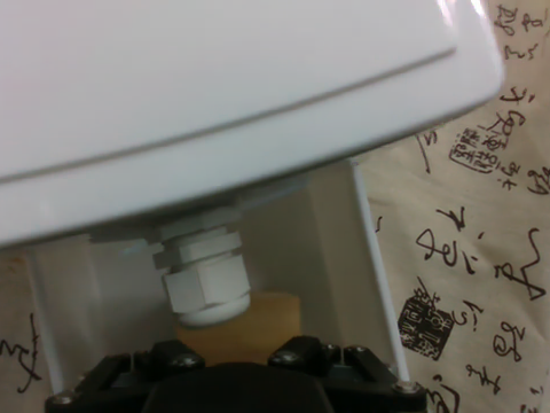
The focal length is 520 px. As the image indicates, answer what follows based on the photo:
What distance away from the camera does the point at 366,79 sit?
130 millimetres

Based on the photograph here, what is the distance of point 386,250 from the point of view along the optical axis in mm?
333

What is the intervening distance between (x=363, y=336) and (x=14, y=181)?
0.21 metres

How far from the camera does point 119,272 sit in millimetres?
310

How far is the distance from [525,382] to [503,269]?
0.07 meters

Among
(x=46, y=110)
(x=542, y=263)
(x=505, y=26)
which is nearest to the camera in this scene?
(x=46, y=110)

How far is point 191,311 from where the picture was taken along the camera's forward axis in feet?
0.51

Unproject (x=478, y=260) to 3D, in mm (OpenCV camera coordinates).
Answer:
(125, 34, 329)

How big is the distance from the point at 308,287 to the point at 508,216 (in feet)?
0.42

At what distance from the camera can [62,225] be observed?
122mm

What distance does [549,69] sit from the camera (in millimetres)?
319

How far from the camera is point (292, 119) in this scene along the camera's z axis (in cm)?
12.9

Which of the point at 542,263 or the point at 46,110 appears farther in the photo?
the point at 542,263

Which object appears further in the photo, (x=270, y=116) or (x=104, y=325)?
(x=104, y=325)

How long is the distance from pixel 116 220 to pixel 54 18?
0.05m

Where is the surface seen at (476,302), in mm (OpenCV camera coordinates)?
(123, 59, 327)

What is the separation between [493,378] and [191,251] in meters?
0.23

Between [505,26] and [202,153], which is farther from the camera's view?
[505,26]

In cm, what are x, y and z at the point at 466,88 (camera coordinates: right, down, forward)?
(4.8, -3.0, 13.4)

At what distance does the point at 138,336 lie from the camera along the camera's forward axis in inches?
12.18

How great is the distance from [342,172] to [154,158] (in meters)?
0.15

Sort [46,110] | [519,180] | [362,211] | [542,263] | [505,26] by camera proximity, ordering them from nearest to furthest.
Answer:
[46,110]
[362,211]
[542,263]
[519,180]
[505,26]

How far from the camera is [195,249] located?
0.503ft
